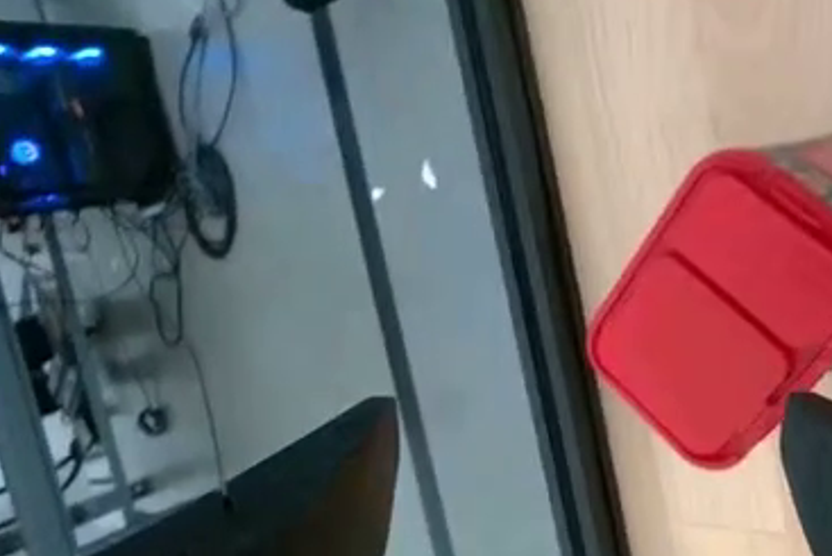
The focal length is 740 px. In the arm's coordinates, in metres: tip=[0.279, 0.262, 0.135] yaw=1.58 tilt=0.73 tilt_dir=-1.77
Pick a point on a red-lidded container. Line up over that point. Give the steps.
Red-lidded container: at (796, 237)
Spot straight below the gripper: (759, 334)
Gap right in the image ≈ 0.006 m
Gap up in the image ≈ 0.021 m
Image right, in the arm's axes = (cos(yaw), sin(yaw)) = (cos(1.58), sin(1.58)) = (-0.009, 1.000)
Image up, in the arm's axes = (-sin(yaw), cos(yaw)) = (-1.000, -0.009)
Move = gap right × image right + gap up × image up = 0.006 × (-0.009, 1.000) + 0.021 × (-1.000, -0.009) = (-0.021, 0.006) m
Goal = tip + move = (0.279, 0.262) + (-0.021, 0.006) = (0.258, 0.268) m
Distance to move = √((-0.021)² + 0.006²) = 0.022 m
Lined up already (within 0.02 m)? 0.022 ≥ 0.02, so no
